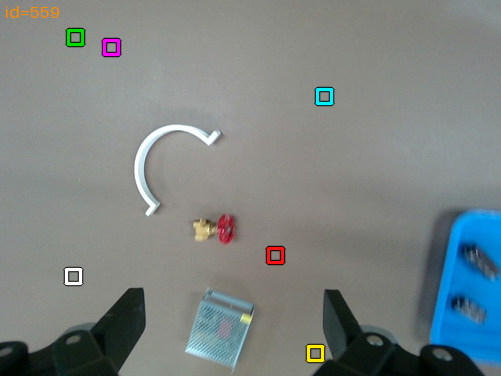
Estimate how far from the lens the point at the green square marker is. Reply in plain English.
The z-distance from the camera to the point at the green square marker is 54.1 cm.
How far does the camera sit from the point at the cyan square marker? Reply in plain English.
Along the camera's viewing axis, the point at the cyan square marker is 51.8 cm out.
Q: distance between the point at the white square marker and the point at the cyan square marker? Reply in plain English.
A string stretched from the point at the white square marker to the point at the cyan square marker would measure 59.7 cm.
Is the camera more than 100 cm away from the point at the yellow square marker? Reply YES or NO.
NO
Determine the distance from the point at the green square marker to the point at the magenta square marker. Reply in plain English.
Measured point to point, the point at the green square marker and the point at the magenta square marker are 6.9 cm apart.
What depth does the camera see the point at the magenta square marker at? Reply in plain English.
The point at the magenta square marker lies at roughly 53.8 cm from the camera.
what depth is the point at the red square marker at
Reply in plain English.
From the lens, the point at the red square marker is about 56.7 cm away.
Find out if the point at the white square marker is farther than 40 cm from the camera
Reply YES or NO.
YES
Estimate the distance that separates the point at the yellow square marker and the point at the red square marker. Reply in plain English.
The straight-line distance between the point at the yellow square marker and the point at the red square marker is 21.4 cm.
